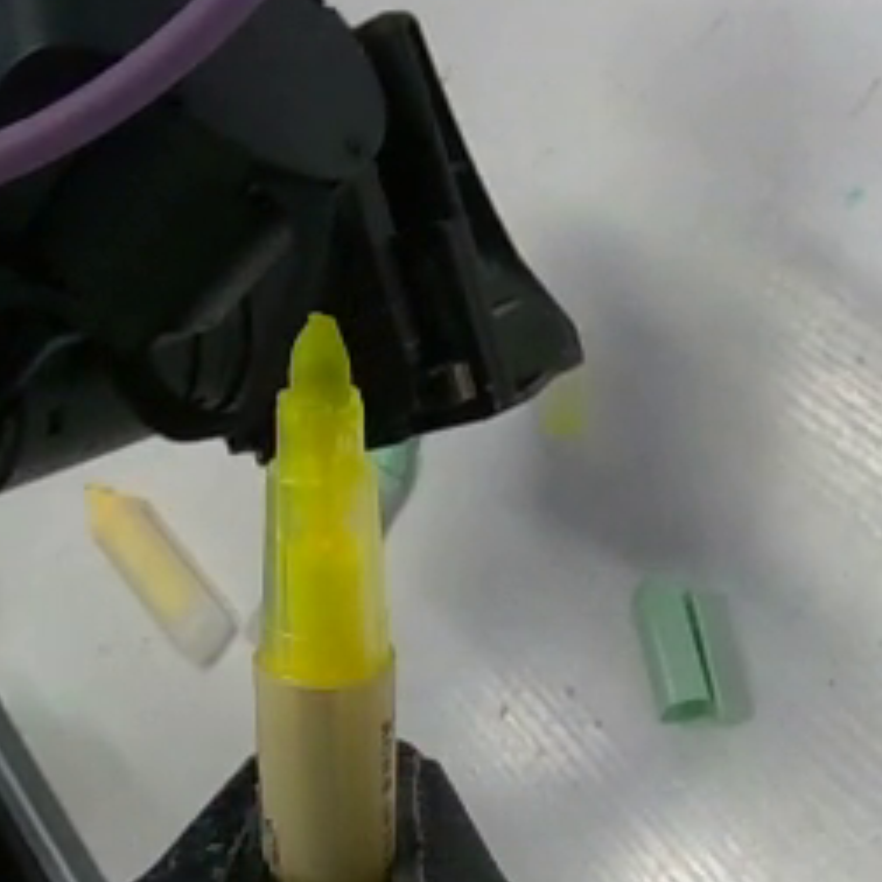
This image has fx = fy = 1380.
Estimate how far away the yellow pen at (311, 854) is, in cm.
11.0
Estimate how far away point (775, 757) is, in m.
0.39
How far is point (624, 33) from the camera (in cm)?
47.4
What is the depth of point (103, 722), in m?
0.55
